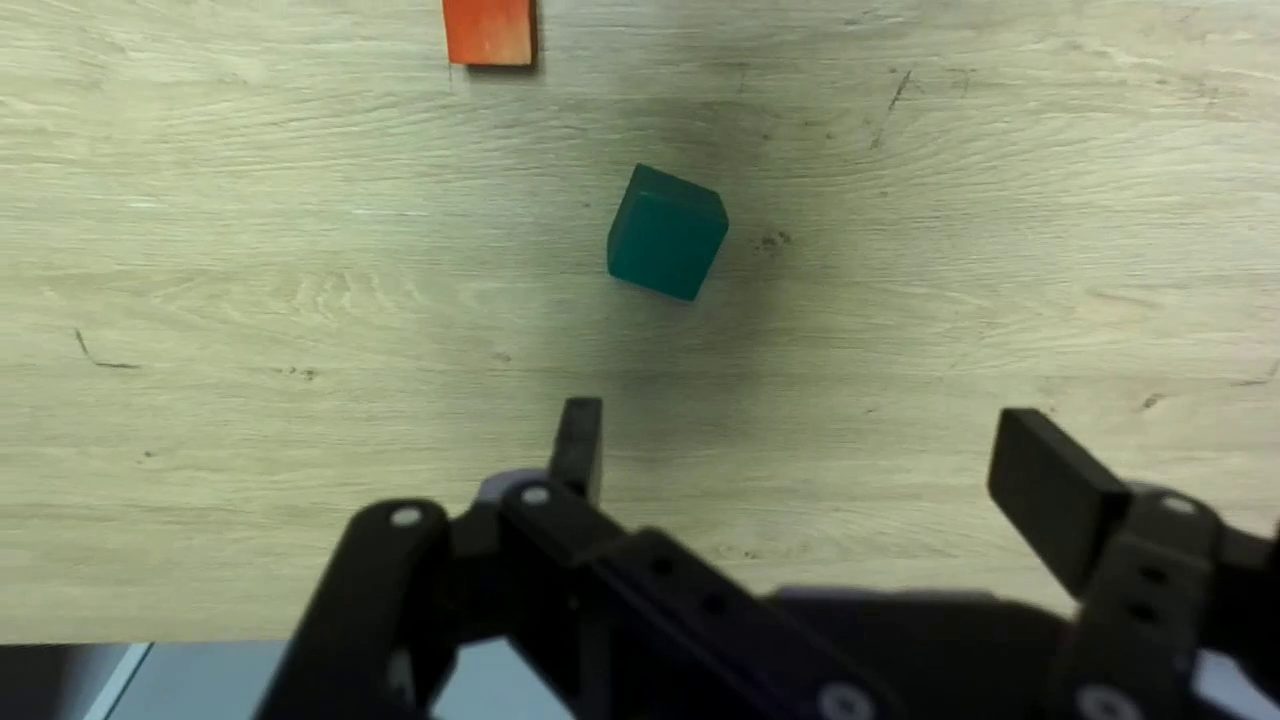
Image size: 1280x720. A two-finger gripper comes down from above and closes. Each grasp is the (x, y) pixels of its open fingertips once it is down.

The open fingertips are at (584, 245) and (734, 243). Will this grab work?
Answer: Yes

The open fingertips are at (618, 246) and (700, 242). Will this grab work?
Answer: No

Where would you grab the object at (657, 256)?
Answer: [[631, 292], [698, 159]]

